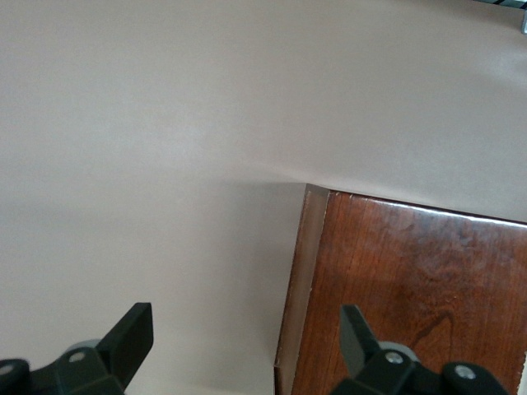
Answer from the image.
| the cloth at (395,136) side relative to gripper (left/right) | no cloth visible |
